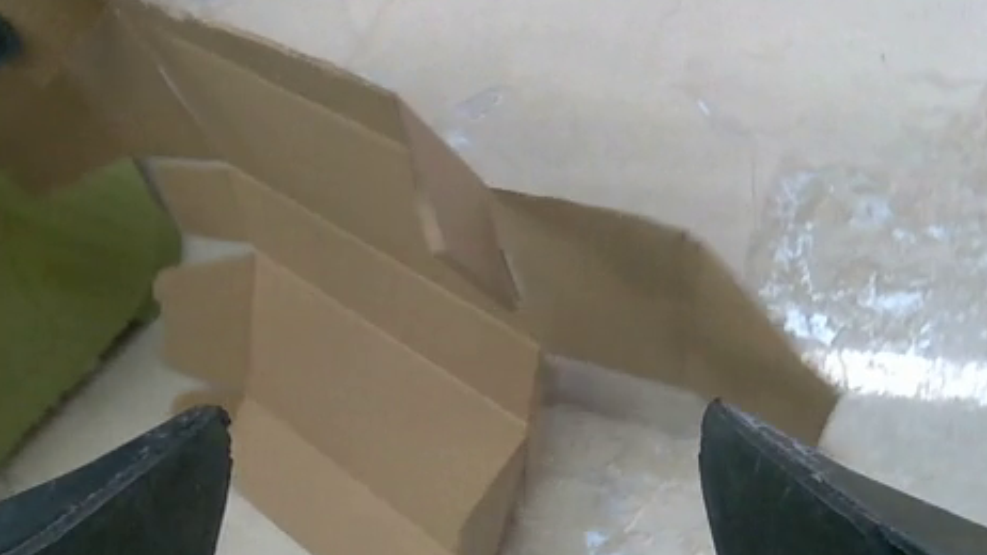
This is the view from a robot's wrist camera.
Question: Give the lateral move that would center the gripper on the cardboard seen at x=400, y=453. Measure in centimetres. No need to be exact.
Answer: Left by 3 cm

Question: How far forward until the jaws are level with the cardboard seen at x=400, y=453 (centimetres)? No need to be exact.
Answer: 13 cm

